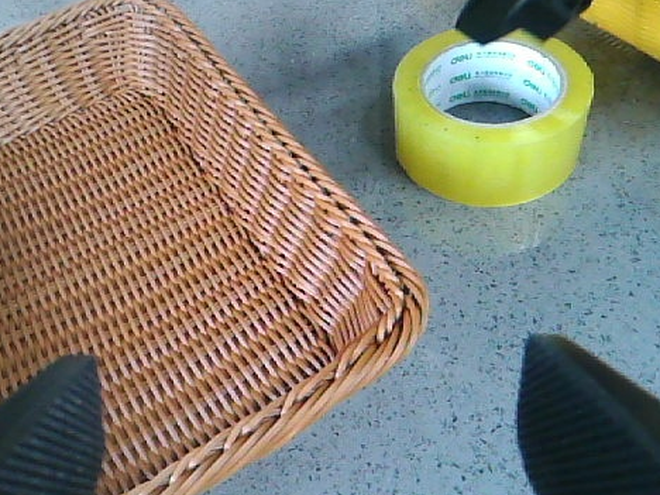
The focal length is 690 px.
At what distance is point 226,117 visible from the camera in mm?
385

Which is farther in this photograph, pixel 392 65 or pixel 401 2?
pixel 401 2

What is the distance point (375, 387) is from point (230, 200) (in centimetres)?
13.7

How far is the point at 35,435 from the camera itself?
84 millimetres

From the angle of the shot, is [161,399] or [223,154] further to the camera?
[223,154]

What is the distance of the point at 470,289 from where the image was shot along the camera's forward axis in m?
0.36

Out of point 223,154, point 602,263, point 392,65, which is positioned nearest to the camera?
point 602,263

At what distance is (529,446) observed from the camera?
0.10 metres

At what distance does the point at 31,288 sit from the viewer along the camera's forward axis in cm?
37.4

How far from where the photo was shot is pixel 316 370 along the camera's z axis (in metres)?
0.33

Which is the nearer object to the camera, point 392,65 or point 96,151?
point 96,151

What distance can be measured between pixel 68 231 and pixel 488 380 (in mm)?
245

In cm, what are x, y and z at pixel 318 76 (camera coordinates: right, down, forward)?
(-0.8, -12.0, 48.3)

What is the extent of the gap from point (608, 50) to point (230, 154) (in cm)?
26.3

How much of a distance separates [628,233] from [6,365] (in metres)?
0.32

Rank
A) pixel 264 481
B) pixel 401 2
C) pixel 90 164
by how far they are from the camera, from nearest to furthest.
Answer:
1. pixel 264 481
2. pixel 90 164
3. pixel 401 2

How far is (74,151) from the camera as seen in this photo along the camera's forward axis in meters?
0.44

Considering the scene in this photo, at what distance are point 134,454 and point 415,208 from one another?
0.20 meters

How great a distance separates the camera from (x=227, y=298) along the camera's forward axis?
35.7 cm

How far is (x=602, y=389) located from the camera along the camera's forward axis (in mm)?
86

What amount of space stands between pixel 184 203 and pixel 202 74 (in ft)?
0.25

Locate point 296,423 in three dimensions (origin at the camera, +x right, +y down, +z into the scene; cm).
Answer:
(-1.2, 6.4, 25.5)

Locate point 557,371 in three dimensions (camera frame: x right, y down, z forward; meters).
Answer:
(0.031, 0.017, 0.095)
